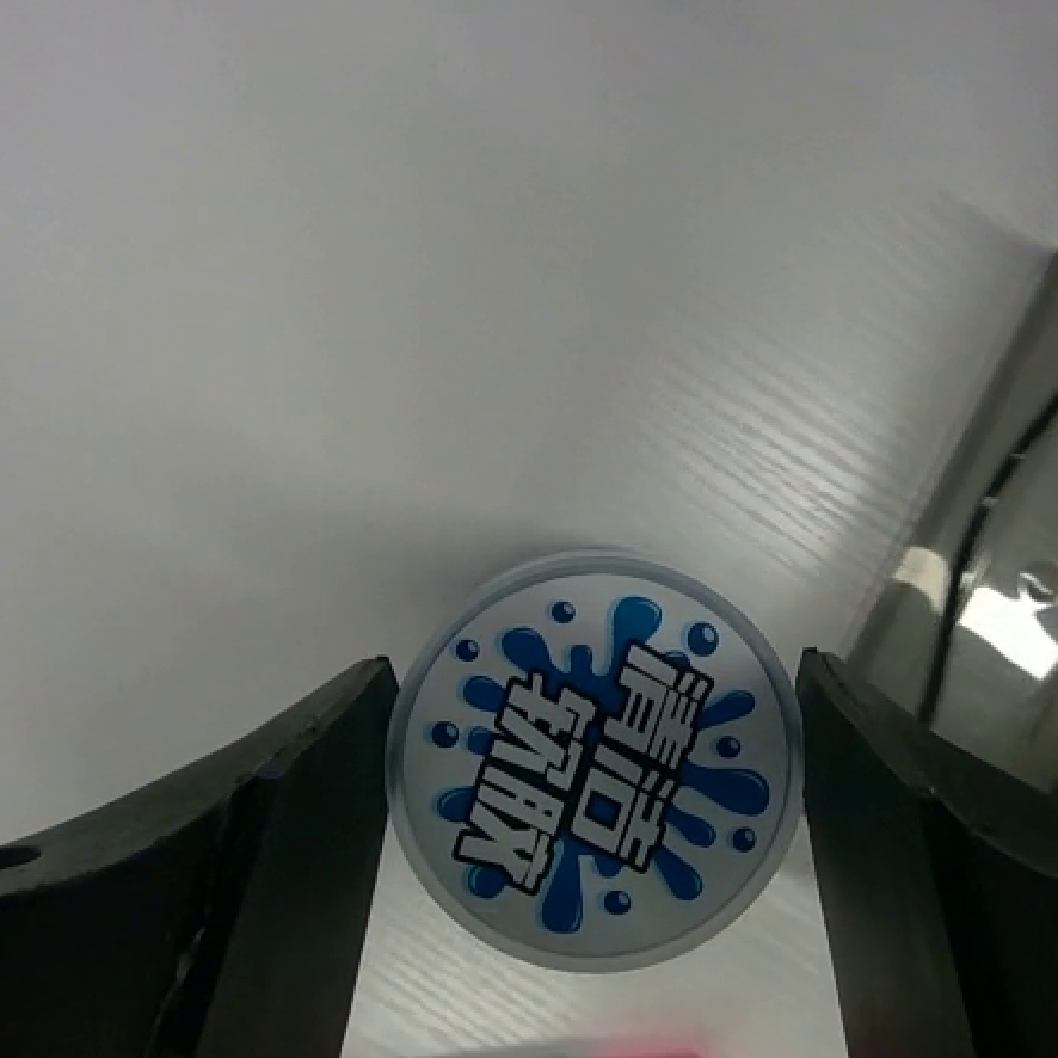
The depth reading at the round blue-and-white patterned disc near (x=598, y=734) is 14 cm.
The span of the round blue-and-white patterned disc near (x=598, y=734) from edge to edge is 6 cm.
